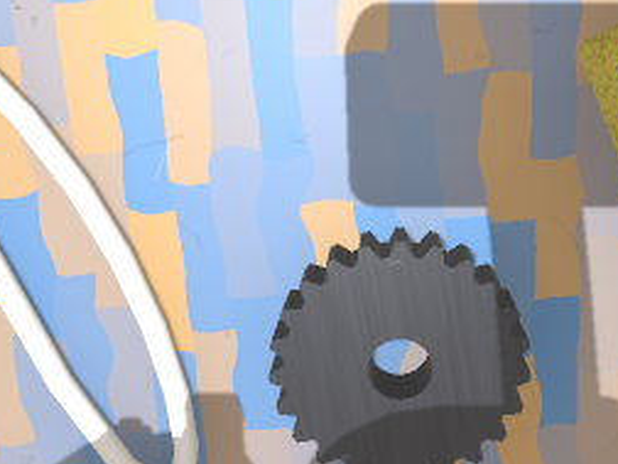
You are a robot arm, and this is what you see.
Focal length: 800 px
| distance from camera to pixel column 18, row 62 | 0.173 meters |
| the gear seen at column 398, row 403 z distance from camera | 0.169 meters |
| foreground pick, pixel column 334, row 325 vs pixel column 148, row 460 | pixel column 334, row 325 |
